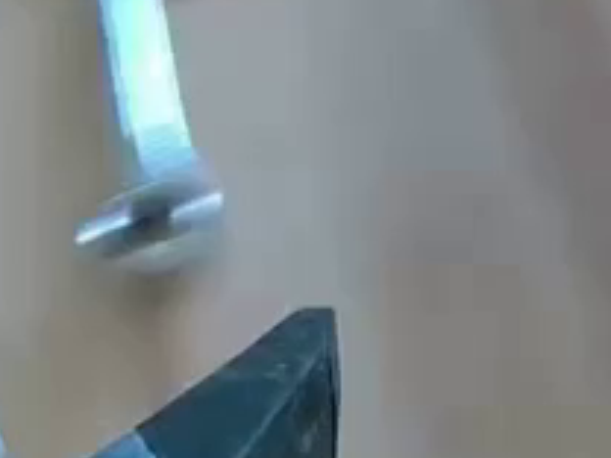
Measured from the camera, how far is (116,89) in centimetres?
22.9

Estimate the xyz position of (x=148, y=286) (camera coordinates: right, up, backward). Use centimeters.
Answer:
(-3.0, -1.1, -19.7)

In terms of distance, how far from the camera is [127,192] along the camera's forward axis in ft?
0.683

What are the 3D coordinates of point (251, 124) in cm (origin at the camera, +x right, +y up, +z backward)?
(-1.1, 2.4, -21.7)

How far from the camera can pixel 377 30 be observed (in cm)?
22.8

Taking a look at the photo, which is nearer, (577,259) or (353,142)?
(577,259)

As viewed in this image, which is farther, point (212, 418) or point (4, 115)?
point (4, 115)

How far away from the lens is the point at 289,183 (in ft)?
0.676

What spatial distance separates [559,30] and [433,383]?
0.095 metres

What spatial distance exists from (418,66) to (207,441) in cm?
15.8

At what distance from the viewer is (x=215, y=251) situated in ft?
0.653

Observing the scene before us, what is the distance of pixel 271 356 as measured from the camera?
9.3 centimetres

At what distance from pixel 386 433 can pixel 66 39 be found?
131 millimetres

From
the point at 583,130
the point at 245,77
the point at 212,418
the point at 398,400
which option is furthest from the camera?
the point at 245,77

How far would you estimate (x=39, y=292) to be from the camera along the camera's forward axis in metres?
0.201

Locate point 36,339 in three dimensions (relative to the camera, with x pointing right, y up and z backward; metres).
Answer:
(-0.051, -0.021, -0.194)

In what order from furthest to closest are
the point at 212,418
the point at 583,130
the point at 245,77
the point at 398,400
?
the point at 245,77 → the point at 583,130 → the point at 398,400 → the point at 212,418

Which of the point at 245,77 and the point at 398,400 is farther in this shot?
the point at 245,77

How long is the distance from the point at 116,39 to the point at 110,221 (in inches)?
2.16

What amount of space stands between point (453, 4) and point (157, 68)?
7.3cm

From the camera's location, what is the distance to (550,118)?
205 mm

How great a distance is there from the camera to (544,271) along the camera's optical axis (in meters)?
0.184
